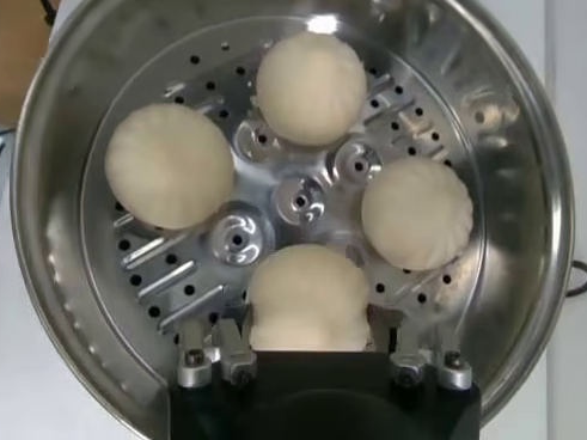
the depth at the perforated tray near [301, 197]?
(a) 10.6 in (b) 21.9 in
a
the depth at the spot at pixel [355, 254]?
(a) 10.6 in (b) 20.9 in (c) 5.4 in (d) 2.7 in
a
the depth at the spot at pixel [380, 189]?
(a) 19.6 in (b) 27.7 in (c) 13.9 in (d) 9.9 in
d
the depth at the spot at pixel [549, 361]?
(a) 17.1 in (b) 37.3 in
a
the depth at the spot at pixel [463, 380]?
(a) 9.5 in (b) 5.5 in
b
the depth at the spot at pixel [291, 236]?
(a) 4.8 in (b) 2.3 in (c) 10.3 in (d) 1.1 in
c
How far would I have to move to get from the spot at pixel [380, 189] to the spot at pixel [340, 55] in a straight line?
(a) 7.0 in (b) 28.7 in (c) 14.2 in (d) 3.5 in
d
